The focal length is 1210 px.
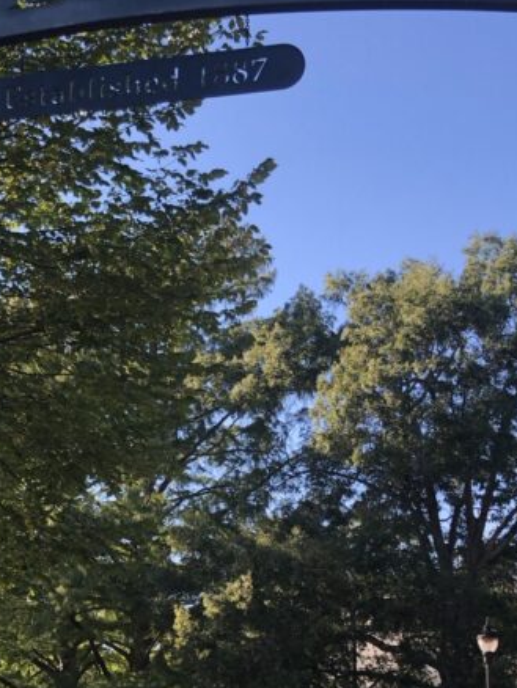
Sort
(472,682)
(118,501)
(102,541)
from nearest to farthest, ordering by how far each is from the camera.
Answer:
(102,541) < (118,501) < (472,682)

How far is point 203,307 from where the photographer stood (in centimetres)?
1194

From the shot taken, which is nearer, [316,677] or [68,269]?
[68,269]

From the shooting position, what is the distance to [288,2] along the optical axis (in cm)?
463

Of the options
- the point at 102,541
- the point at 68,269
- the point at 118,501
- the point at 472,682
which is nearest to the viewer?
the point at 68,269

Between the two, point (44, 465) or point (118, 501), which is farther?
point (118, 501)

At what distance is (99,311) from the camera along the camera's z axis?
945cm

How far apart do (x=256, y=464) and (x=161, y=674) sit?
7403 millimetres

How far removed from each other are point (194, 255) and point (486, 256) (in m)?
31.2

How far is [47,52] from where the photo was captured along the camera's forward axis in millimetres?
8778

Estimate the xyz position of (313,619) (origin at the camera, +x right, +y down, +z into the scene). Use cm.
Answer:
(157, 787, 3431)

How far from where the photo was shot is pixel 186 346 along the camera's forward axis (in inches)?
469

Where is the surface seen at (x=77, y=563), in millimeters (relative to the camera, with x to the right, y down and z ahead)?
(-1745, 2120, 11516)

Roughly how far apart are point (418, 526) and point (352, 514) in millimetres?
2015

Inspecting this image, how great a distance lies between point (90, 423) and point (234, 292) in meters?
3.55

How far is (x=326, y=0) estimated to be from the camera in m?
4.63

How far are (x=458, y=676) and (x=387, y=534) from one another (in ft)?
15.0

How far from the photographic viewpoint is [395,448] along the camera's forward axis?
3684cm

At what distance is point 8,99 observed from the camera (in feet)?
16.2

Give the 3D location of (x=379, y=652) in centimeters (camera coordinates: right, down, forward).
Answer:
(379, 970, 3788)

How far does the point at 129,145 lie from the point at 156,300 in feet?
3.97

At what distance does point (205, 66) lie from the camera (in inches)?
185

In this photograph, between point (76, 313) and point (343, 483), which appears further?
point (343, 483)
